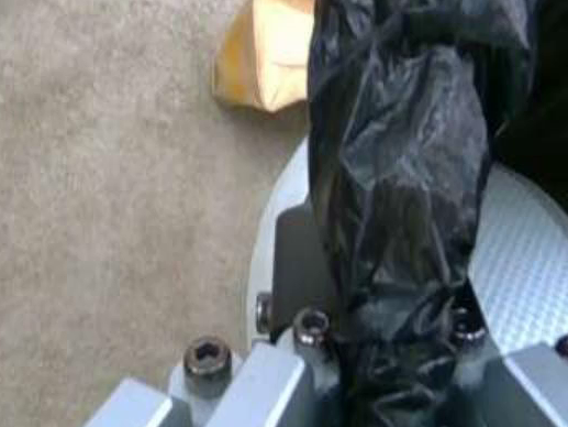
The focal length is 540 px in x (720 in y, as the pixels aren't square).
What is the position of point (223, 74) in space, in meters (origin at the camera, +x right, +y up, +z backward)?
(-0.055, 0.097, -0.499)

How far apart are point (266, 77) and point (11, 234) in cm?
22.5

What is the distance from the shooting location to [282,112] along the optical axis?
0.530m

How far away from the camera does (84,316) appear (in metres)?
0.435

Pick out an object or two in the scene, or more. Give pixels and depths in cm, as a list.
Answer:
- small brown paper bag [267, 47]: 46.6 cm

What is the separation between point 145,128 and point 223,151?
0.072 meters

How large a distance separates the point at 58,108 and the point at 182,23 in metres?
0.130

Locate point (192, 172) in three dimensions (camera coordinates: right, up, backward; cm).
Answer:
(-8.2, 2.8, -49.1)

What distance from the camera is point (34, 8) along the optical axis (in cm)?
47.9

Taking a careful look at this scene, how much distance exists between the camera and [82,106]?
0.473 metres

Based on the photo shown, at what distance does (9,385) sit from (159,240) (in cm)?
13.9

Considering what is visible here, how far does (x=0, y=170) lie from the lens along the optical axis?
44.0 centimetres

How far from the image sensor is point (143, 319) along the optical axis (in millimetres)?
449

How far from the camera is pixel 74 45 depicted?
48.2 cm

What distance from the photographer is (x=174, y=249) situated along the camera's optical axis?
470mm
